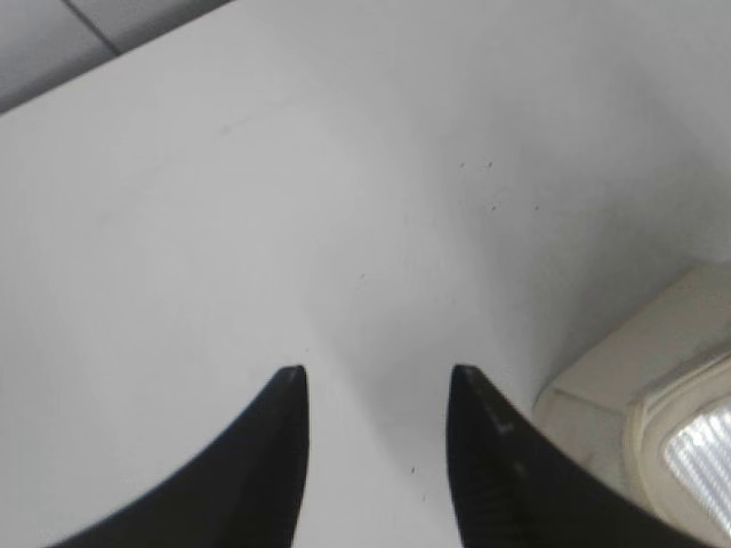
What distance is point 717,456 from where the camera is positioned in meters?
0.232

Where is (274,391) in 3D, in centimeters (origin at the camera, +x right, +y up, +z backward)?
(-1.7, -2.5, -10.3)

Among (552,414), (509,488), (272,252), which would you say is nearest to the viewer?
(509,488)

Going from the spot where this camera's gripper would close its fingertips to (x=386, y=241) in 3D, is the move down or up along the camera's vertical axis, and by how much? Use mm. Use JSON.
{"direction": "up", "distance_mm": 41}

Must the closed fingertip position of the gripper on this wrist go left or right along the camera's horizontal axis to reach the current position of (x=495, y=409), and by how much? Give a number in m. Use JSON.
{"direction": "right", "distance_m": 0.020}

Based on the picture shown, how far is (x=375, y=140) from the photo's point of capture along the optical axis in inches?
15.54

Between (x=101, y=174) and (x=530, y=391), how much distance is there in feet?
1.082

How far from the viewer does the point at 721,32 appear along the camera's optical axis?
399 mm

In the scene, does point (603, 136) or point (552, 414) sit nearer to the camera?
point (552, 414)

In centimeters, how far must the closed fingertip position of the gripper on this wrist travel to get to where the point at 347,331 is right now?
26.0

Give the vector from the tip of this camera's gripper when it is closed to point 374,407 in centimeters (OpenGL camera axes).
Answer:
(0.3, -6.9, -25.3)

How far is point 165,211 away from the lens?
15.46 inches

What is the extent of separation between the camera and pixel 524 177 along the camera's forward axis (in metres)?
0.389

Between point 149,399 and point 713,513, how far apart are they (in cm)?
32.2

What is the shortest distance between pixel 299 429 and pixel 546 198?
1.055ft

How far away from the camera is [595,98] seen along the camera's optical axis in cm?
39.5

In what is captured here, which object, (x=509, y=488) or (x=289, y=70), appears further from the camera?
(x=289, y=70)

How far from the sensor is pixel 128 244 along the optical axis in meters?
0.391

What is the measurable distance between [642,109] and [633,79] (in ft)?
0.073

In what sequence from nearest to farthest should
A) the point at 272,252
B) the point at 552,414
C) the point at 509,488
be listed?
the point at 509,488 → the point at 552,414 → the point at 272,252

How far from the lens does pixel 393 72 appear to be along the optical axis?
0.400 meters

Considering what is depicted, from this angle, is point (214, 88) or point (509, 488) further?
point (214, 88)

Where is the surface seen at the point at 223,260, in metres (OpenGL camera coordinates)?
(-0.098, -0.004, -0.387)

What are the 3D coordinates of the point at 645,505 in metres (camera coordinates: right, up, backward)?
(0.113, -0.101, -0.230)

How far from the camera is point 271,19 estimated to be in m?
0.407

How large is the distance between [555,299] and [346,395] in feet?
0.507

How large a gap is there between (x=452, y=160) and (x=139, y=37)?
0.271 m
